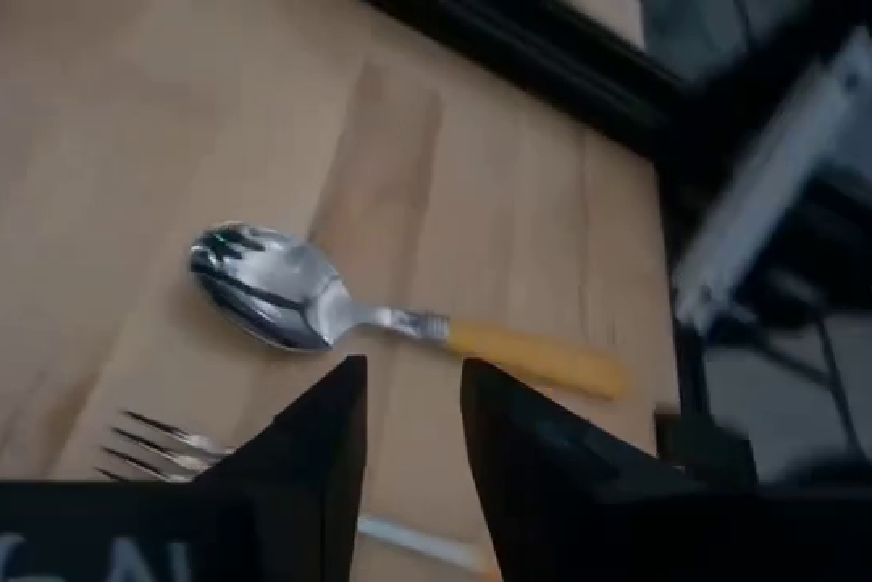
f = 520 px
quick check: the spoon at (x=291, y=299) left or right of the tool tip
left

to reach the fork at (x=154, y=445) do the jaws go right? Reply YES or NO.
NO

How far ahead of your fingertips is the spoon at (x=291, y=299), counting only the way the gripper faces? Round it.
approx. 0.06 metres

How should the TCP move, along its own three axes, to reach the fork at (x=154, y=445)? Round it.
0.08 metres left, 0.04 metres down, 0.03 metres forward

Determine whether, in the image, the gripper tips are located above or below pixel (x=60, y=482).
above

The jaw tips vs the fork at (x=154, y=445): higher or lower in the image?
higher

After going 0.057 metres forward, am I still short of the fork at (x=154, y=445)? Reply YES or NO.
NO

